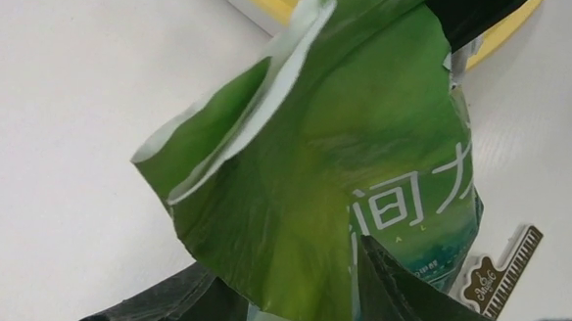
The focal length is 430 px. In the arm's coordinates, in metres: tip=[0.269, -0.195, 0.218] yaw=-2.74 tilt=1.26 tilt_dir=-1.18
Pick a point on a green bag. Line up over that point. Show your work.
Green bag: pixel (317, 157)
Where the gripper would land: (305, 240)
Offset right in the picture: about 0.004 m
Offset up in the picture: about 0.027 m
Picture right, in the arm's axes = (cos(yaw), sin(yaw)) = (cos(-2.74), sin(-2.74)) = (-0.920, -0.391)
Picture up, in the arm's axes = (-sin(yaw), cos(yaw)) = (0.391, -0.920)
Move = offset right * picture right + offset up * picture up = 0.004 * (-0.920, -0.391) + 0.027 * (0.391, -0.920) = (0.007, -0.026) m
New position = tip + move = (0.269, -0.195) + (0.007, -0.026) = (0.276, -0.221) m
Distance to move = sqrt(0.007^2 + (-0.026)^2) = 0.027 m
Lined up before the move (within 0.02 m)? 0.027 >= 0.02, so no
